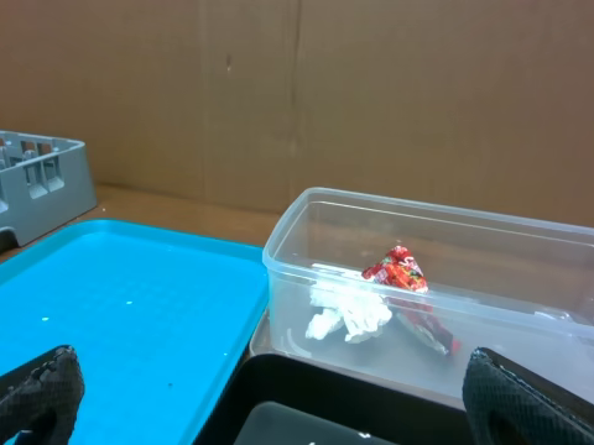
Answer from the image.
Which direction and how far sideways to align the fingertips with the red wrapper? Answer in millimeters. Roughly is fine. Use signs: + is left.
-130

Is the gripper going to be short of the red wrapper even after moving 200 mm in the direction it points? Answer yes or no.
yes

